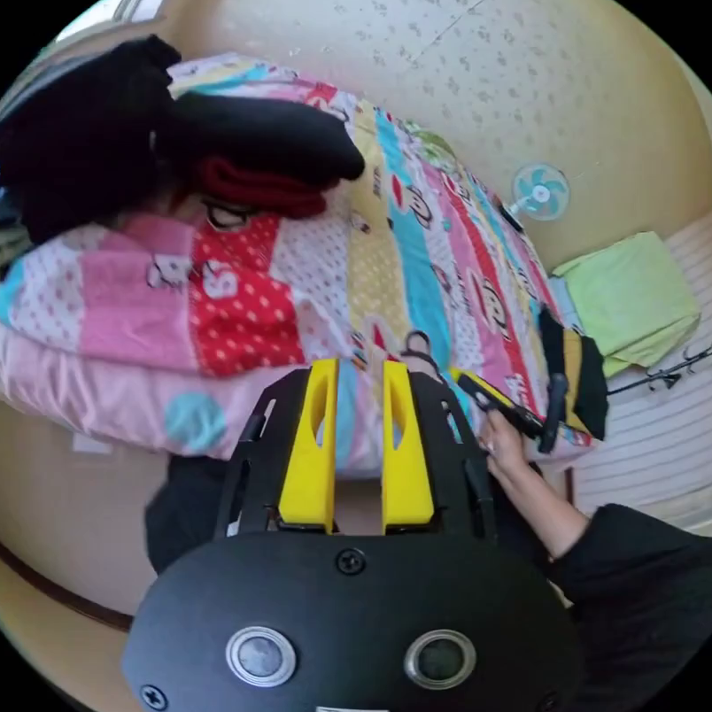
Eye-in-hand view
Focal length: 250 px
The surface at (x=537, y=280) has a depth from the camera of 100.0 cm.
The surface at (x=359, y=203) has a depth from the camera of 45.8 cm.
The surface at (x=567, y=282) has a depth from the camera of 165.3 cm.
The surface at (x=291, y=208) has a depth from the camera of 33.6 cm.
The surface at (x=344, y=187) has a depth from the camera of 45.3 cm.
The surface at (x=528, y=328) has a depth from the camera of 69.9 cm.
